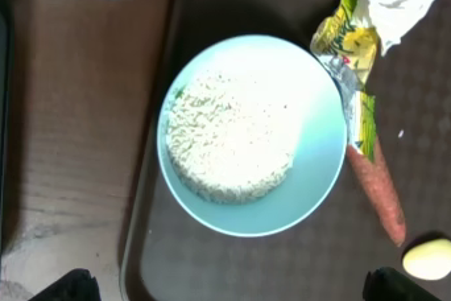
With x growing to the right, is centre_x minus the carrot's x greater than zero?
Answer: No
Suppose the planner mirrors the frame horizontally. Which side, right or left, holds the carrot?
Answer: Left
